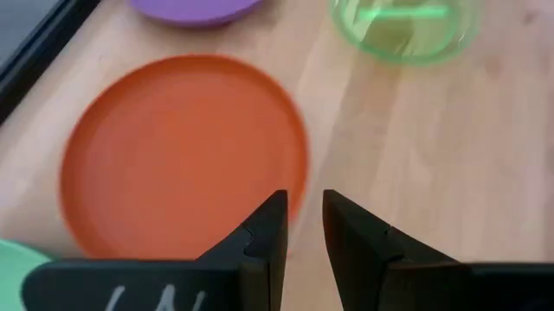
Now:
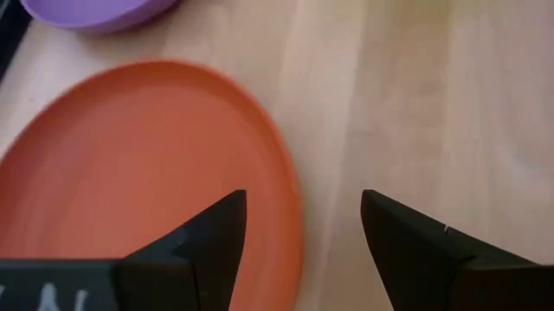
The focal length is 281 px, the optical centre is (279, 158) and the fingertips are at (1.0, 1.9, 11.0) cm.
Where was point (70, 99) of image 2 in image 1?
[150, 69]
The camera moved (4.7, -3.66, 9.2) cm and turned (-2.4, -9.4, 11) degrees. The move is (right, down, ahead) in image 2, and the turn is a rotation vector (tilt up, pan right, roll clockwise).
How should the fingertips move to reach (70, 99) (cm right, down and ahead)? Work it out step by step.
Same point in image 1: (150, 69)
Lens distortion: small
With the camera's turn undone = (150, 69) rotated by (2.4, 9.4, -11) degrees = (186, 83)
Parallax in x = 186 - 70 = 116 px
Pixels from centre = 186 - 279 = -93 px
Depth = (focal length × move right - pixels from centre × move ahead) / parallax = (281 × 4.7 - (-93) × 9.2) / 116 = (1320.7 - (-855.6)) / 116 = 2176.3 / 116 = 18.8 cm
Right of the camera ≈ -14.2 cm
Down from the camera ≈ -4.0 cm
Offset = (right, down, depth) - fingertips = (-14.2, -4.0, 18.8) - (1.0, 1.9, 11.0) = (-15.2, -5.9, 7.8) cm
Between the fingers? no
